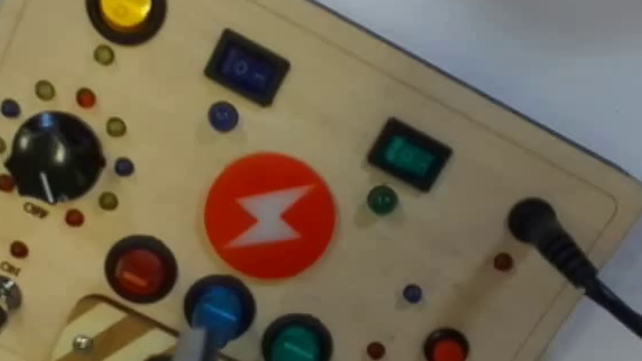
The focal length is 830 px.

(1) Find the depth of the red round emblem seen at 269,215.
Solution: 249 mm
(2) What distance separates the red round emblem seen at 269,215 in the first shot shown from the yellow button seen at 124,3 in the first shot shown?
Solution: 72 mm
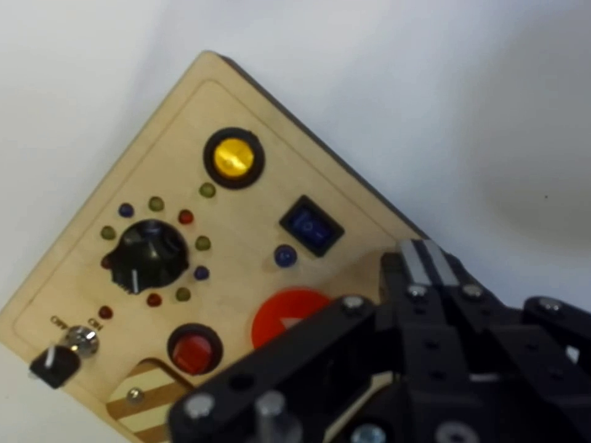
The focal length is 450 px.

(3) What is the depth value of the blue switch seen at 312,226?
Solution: 168 mm
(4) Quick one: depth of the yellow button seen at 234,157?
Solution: 166 mm
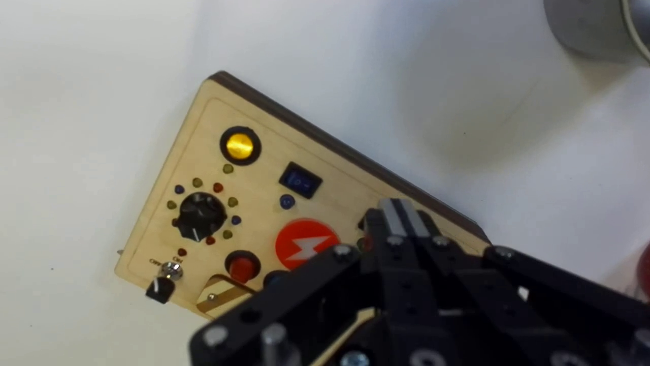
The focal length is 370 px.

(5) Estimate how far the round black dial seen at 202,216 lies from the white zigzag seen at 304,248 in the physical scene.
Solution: 62 mm
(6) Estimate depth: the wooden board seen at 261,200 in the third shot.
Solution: 214 mm
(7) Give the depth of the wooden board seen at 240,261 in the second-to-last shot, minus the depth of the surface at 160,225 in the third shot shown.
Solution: -48 mm
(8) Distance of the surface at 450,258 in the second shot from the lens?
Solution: 168 mm
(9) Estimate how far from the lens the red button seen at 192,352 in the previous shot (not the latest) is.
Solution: 180 mm
